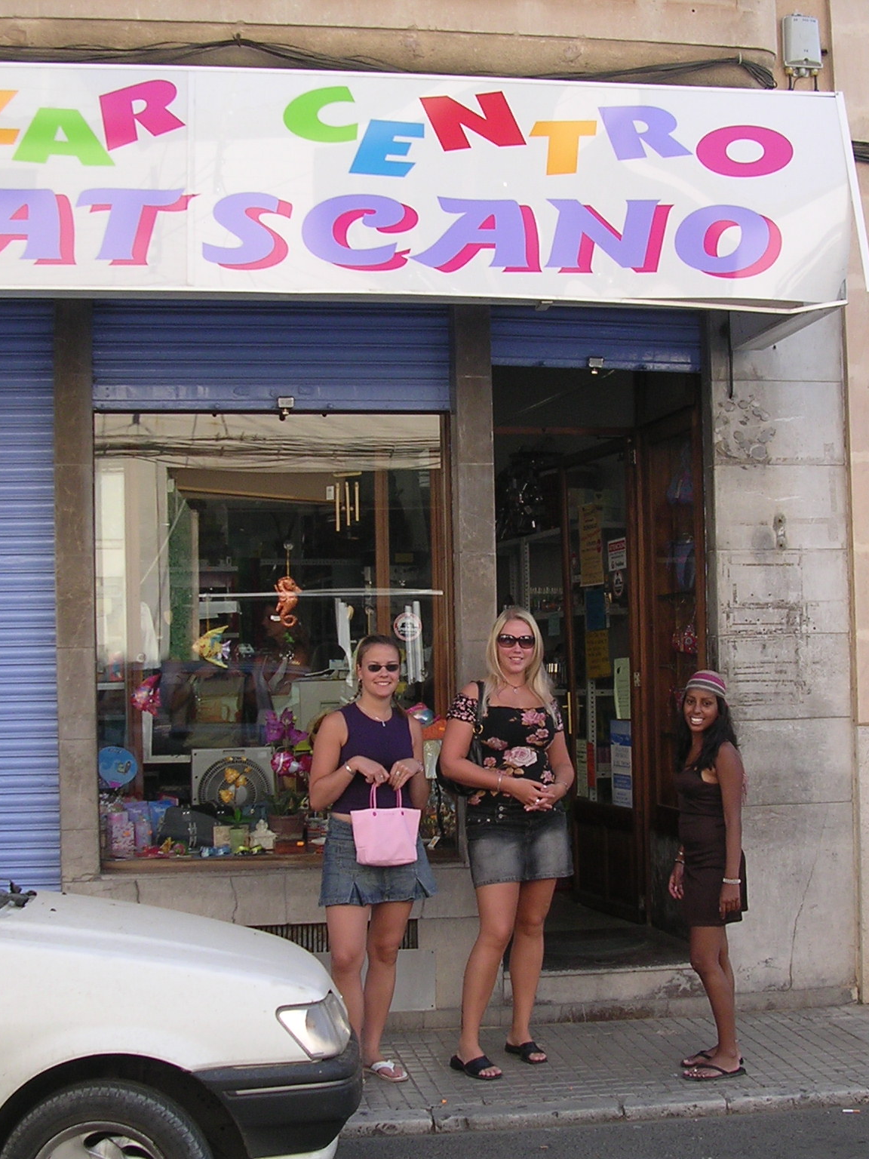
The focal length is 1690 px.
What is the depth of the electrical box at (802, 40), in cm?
738.8
